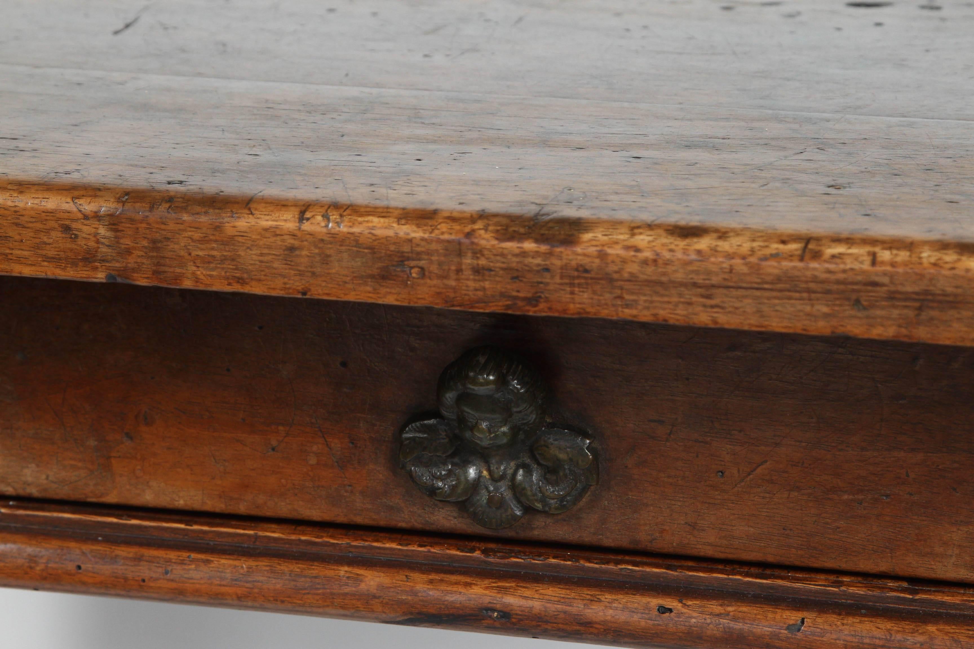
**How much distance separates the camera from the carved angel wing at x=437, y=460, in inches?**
15.1 inches

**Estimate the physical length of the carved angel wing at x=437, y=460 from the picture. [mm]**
25 millimetres

